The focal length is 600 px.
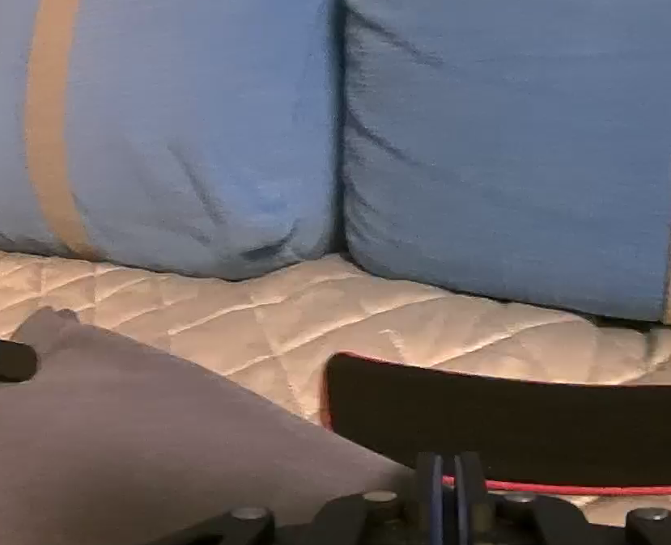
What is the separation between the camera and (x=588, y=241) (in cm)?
23.7

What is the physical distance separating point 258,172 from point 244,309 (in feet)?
0.234

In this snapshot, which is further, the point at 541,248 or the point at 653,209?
the point at 541,248

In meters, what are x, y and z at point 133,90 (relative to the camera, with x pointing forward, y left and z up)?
(0.330, 0.121, 0.107)

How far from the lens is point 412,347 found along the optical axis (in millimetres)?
252

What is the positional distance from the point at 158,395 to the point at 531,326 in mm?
160

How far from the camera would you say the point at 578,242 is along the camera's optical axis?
0.240m

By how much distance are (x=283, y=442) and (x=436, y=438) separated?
7.1 centimetres

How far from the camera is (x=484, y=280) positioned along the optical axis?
10.74 inches

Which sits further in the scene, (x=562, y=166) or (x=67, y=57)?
(x=67, y=57)

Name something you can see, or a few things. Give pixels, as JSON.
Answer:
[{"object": "grey garment", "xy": [76, 467]}]

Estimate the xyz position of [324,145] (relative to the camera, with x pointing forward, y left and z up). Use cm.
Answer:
(31.7, 0.7, 6.8)

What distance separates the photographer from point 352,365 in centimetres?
24.1

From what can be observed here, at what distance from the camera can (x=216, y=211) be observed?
324mm

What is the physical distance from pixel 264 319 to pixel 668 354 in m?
0.186

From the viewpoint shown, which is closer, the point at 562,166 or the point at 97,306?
the point at 562,166

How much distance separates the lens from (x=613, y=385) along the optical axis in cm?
20.5

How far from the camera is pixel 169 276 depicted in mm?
364
